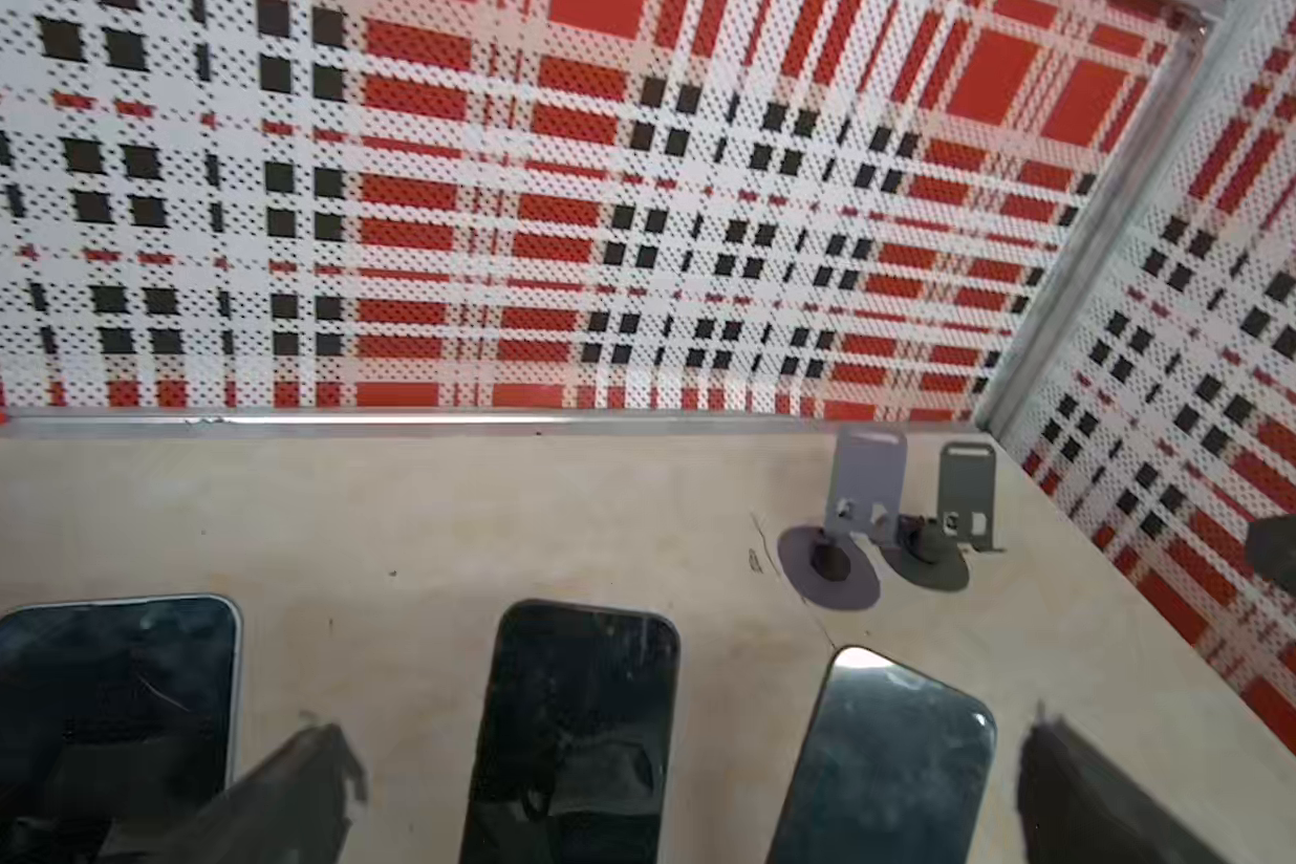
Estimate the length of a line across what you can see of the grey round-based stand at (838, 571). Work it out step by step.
Actual span ~ 8.8 cm
Opposite edges: (776, 553), (880, 584)
Span in pixels = sqrt((880 - 776)**2 + (584 - 553)**2) = 109 px
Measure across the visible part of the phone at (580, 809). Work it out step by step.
Actual span ~ 7.1 cm
Opposite edges: (468, 797), (660, 819)
Span in pixels = sqrt((660 - 468)**2 + (819 - 797)**2) = 193 px
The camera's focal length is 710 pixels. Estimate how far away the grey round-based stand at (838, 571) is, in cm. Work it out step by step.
Depth = focal length * actual span / span in pixels = 710 * 8.8 / 109 = 57.3 cm
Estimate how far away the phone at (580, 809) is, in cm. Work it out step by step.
Depth = focal length * actual span / span in pixels = 710 * 7.1 / 193 = 26.1 cm
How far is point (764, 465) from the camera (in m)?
0.662
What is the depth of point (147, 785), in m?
0.229
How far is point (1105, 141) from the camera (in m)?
0.713
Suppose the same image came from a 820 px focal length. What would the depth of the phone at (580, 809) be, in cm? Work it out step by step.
Depth = focal length * actual span / span in pixels = 820 * 7.1 / 193 = 30.2 cm
